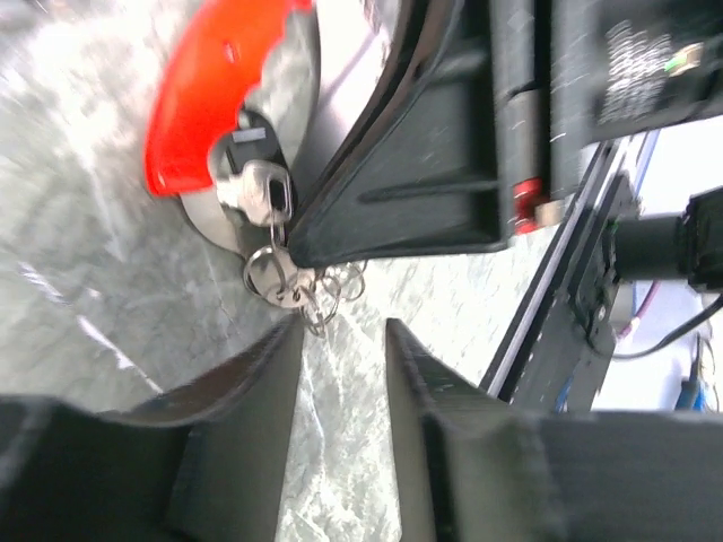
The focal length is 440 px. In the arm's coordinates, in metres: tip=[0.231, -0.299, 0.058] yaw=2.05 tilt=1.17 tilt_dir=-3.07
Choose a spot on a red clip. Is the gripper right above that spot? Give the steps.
Red clip: at (229, 38)
Spot straight below the gripper: (268, 325)
Error right in the image ≈ -0.034 m
Error up in the image ≈ 0.102 m
Image right, in the arm's axes = (cos(yaw), sin(yaw)) = (cos(2.05), sin(2.05)) = (-0.461, 0.887)
Image up, in the arm's axes = (-sin(yaw), cos(yaw)) = (-0.887, -0.461)
Move = error right × image right + error up × image up = -0.034 × (-0.461, 0.887) + 0.102 × (-0.887, -0.461) = (-0.075, -0.077) m
Goal = tip + move = (0.231, -0.299) + (-0.075, -0.077) = (0.156, -0.376) m
Length of the move = √((-0.075)² + (-0.077)²) = 0.107 m
Lined up (within 0.02 m)? 0.107 ≥ 0.02, so no
